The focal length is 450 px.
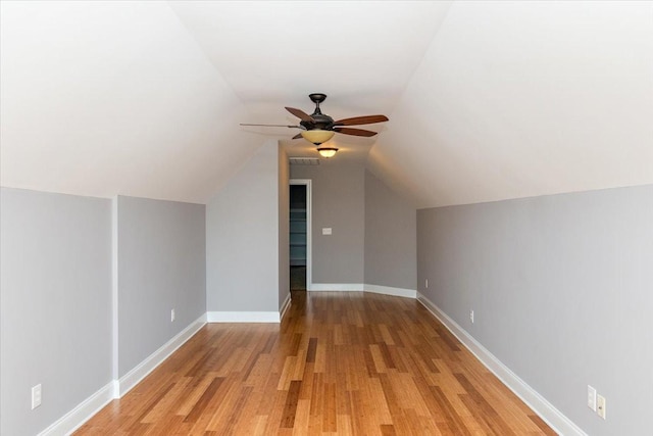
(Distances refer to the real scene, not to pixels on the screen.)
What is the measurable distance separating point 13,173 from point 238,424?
6.51ft

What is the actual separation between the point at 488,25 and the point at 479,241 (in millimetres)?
2658

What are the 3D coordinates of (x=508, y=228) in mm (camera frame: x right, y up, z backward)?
(1471, -82, -3641)

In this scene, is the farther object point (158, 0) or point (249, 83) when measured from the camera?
point (249, 83)

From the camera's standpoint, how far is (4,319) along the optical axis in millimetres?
2275

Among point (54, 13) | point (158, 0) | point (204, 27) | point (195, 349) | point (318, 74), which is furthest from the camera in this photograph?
point (195, 349)

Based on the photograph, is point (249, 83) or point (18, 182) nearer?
point (18, 182)

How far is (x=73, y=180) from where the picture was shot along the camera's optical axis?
2.73 metres

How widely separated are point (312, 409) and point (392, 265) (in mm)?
4831

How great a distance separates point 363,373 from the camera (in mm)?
3877

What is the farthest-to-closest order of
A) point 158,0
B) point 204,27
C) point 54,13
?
point 204,27, point 158,0, point 54,13

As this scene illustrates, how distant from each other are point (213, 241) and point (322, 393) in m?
2.91

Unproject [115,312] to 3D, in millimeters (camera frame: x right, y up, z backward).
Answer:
(-1585, -714, -3393)

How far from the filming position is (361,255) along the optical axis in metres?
8.27

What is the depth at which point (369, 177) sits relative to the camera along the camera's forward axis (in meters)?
8.13

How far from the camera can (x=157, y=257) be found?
4.20m

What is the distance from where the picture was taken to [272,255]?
5734mm

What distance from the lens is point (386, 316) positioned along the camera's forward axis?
20.2 feet

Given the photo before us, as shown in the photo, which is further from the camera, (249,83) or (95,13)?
(249,83)

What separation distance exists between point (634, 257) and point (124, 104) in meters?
2.73

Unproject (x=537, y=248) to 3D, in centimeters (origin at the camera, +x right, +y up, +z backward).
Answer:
(147, -21, -314)

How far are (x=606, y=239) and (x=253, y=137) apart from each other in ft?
12.3

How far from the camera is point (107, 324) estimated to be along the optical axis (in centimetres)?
331
